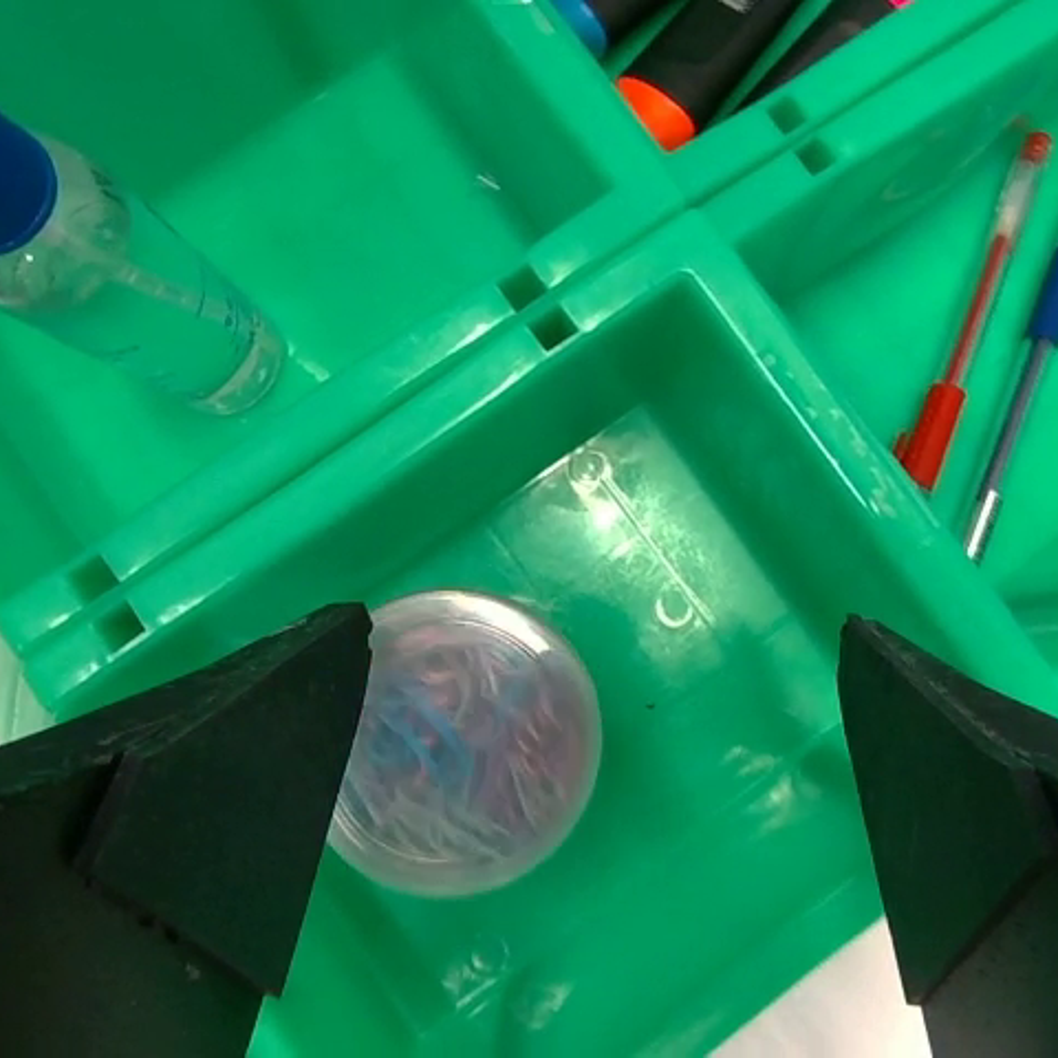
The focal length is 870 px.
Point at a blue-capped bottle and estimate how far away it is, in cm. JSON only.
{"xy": [31, 230], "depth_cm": 13.4}
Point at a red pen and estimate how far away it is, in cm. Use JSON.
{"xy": [924, 446], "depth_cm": 23.5}
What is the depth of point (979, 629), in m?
0.152
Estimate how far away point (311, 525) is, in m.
0.146
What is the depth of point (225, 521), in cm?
14.5
